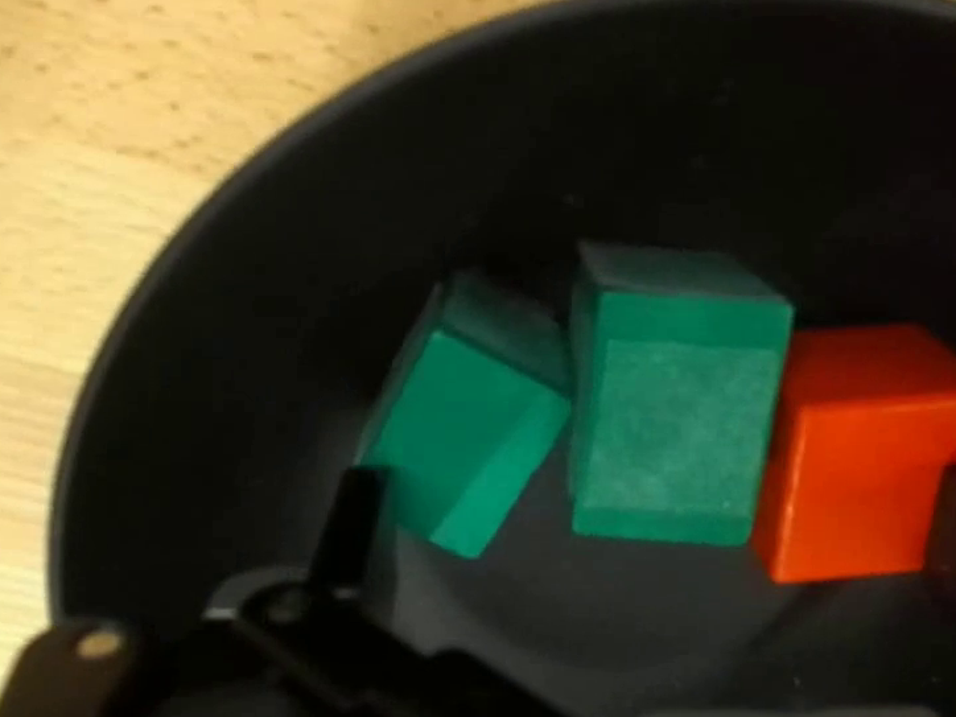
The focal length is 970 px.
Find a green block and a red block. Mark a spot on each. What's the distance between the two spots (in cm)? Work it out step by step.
Green block: at (469, 429), depth ≈ 14.6 cm
Red block: at (865, 473), depth ≈ 15.2 cm
Difference across the image ≈ 6.2 cm
Depth difference = 15.2 − 14.6 = 0.6 cm
Distance = √(difference across the image² + depth difference²) = √(6.2² + 0.6²) = 6.2 cm
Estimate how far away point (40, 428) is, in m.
0.20
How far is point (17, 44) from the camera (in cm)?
17.3
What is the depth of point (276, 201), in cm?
12.5
